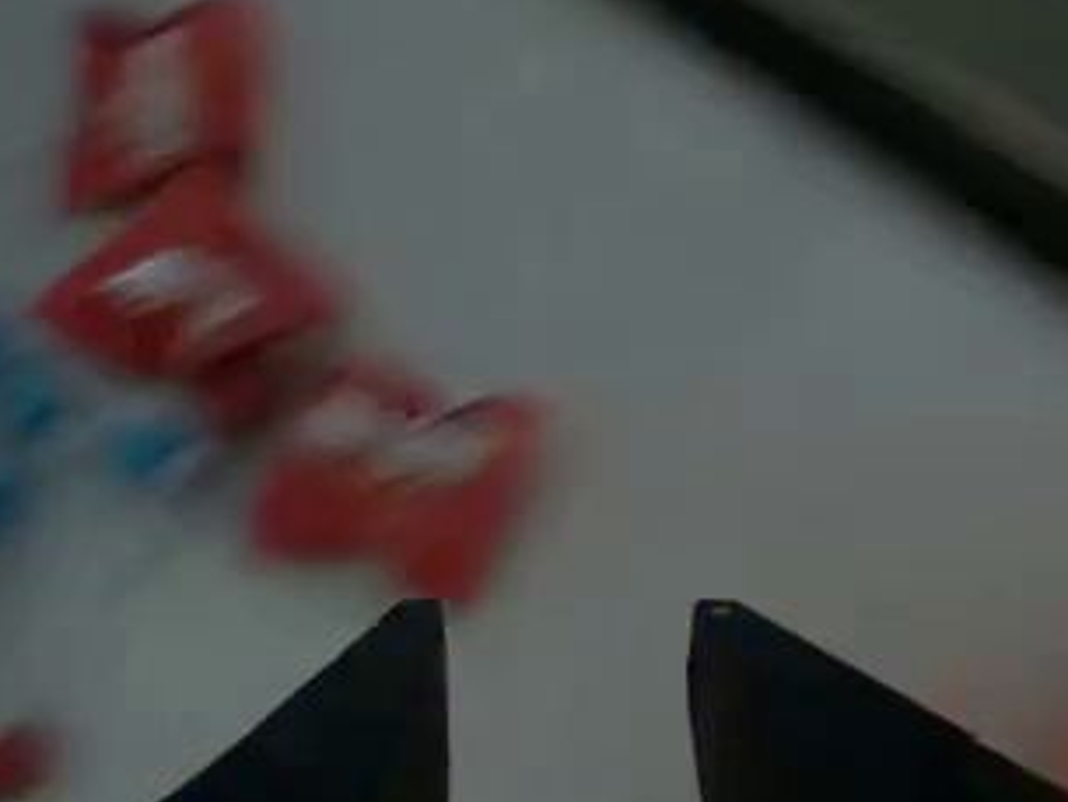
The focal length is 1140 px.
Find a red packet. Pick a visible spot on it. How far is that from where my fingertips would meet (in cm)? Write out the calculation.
Where the fingertips would meet: at (582, 644), depth ~ 10.9 cm
Red packet: at (169, 78), depth ~ 39.0 cm
Forward = object depth - fingertip depth = 39.0 - 10.9 = 28.1 cm
Right of the fingertips ~ -11.4 cm
Down from the fingertips ~ -14.6 cm
Distance = sqrt(forward**2 + right**2 + down**2) = sqrt(28.1**2 + (-11.4)**2 + (-14.6)**2) = 33.7 cm
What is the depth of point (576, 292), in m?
0.350
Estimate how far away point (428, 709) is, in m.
0.087
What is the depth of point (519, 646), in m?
0.305
